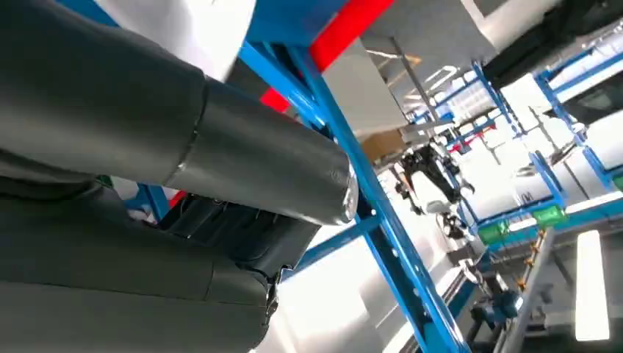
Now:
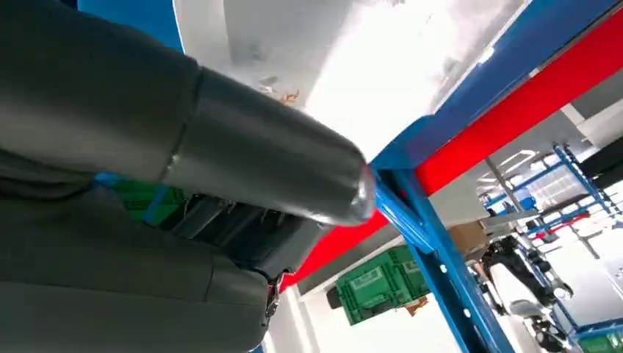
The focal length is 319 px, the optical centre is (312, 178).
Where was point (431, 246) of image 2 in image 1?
[323, 119]
